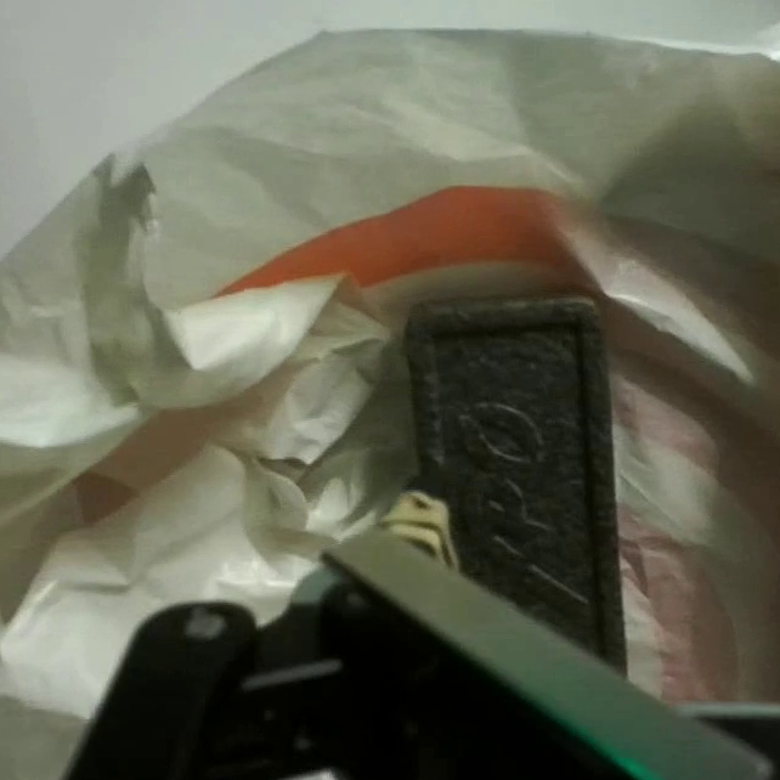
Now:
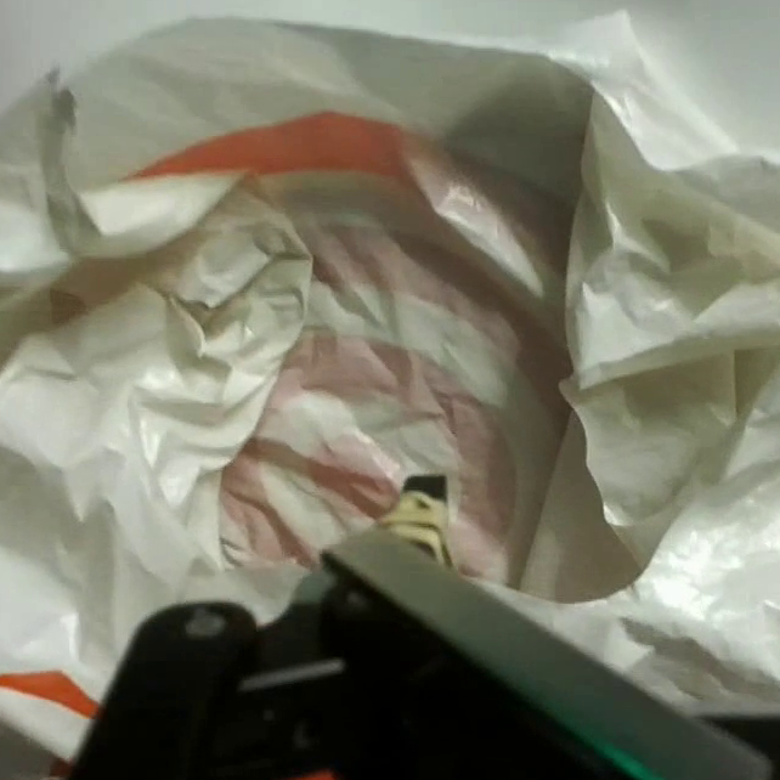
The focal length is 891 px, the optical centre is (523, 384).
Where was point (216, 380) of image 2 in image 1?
hidden
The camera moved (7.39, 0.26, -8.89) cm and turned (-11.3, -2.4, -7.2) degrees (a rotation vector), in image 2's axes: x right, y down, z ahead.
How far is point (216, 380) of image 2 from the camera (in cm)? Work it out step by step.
In image 1: hidden, so can't triangulate
Depth ~ 33.7 cm
